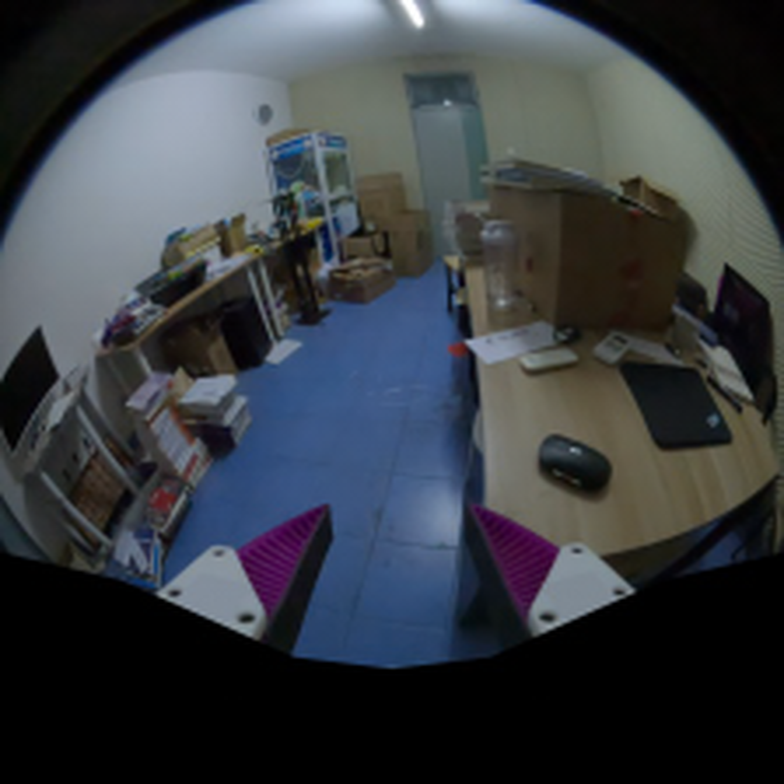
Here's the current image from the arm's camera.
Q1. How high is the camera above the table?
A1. About 0.307 m

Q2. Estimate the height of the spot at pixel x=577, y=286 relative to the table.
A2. About 0.102 m

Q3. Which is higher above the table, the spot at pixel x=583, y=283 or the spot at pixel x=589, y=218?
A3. The spot at pixel x=589, y=218

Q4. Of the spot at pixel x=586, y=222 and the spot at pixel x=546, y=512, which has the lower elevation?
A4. The spot at pixel x=546, y=512

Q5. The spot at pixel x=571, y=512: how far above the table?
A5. About 0.000 m

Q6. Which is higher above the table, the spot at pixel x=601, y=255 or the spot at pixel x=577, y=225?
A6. The spot at pixel x=577, y=225

